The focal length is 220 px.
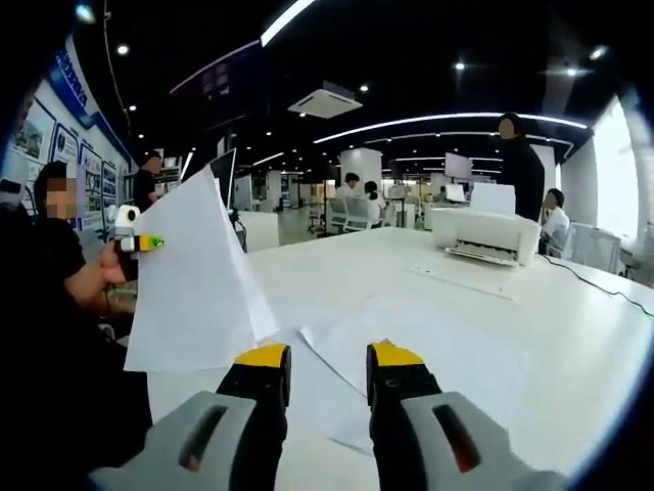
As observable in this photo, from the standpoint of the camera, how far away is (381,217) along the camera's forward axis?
338.8 centimetres

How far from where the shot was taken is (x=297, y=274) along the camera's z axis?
0.52m

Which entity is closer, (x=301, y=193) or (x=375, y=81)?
(x=375, y=81)

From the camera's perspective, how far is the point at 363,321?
313 mm

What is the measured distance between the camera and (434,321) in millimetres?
294

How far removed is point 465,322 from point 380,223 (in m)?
3.18

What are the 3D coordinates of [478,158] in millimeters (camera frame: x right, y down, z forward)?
(4197, -2523, 4525)

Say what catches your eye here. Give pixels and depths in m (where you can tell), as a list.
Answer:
- loose papers (409,343): 0.252 m
- table (572,338)

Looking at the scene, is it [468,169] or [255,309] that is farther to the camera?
[468,169]

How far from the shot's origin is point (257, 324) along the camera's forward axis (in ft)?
0.84

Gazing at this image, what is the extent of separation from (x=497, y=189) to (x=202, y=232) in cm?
108.5

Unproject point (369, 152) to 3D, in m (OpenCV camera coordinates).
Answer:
(1.090, -2.527, 5.226)

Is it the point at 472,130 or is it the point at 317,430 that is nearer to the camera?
the point at 317,430

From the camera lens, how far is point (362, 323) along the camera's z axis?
12.06 inches

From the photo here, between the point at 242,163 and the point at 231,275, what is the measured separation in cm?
563.3

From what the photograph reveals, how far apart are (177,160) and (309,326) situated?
5047mm

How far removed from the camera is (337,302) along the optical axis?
378mm

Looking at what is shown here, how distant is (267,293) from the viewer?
0.41 meters
